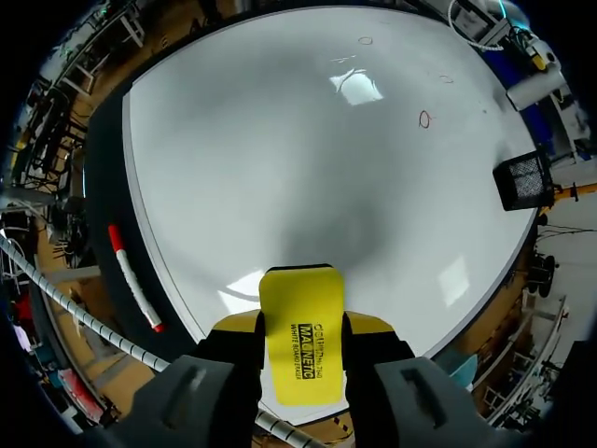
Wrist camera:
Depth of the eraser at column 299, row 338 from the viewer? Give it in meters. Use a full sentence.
The eraser at column 299, row 338 appears at a camera distance of 0.092 meters.

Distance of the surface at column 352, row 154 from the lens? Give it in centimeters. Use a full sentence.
Relative to the camera, the surface at column 352, row 154 sits at a depth of 17.8 centimeters.

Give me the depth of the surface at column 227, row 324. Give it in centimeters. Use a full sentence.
The distance between the lens and the surface at column 227, row 324 is 8.3 centimeters.

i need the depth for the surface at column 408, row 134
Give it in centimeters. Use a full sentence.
Looking through the camera, the surface at column 408, row 134 is about 18.2 centimeters away.

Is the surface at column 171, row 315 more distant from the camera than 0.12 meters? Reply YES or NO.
YES

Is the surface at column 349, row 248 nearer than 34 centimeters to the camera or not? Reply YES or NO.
YES

